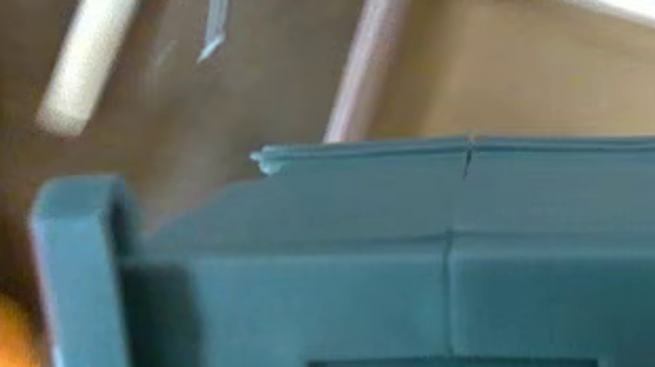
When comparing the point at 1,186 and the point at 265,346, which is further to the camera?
the point at 1,186

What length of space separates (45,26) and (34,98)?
26 millimetres

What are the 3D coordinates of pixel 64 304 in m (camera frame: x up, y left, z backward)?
(-0.010, 0.021, -0.060)

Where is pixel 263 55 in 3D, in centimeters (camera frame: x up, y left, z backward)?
(4.3, 2.1, -23.8)

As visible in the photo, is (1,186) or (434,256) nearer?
(434,256)

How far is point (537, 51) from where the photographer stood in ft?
0.61

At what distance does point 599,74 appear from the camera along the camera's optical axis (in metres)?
0.18

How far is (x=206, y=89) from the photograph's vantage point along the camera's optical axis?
246 mm

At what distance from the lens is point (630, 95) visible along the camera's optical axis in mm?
179

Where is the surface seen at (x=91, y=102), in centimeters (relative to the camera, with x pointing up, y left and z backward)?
(2.9, 8.1, -26.0)

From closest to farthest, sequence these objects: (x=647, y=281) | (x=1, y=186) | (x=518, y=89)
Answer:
(x=647, y=281) → (x=518, y=89) → (x=1, y=186)

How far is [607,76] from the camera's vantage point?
0.593 feet

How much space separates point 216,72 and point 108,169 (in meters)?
0.05

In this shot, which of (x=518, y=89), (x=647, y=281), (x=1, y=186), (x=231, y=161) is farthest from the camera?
(x=1, y=186)

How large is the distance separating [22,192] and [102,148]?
3.7cm

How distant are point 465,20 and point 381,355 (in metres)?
0.15

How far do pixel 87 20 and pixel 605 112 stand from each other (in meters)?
0.17

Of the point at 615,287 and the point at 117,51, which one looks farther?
the point at 117,51

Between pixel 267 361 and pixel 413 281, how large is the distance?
14 millimetres

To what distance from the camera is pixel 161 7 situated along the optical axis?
0.814ft

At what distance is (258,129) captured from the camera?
243mm

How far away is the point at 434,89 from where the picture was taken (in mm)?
195

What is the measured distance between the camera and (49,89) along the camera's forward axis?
10.42 inches
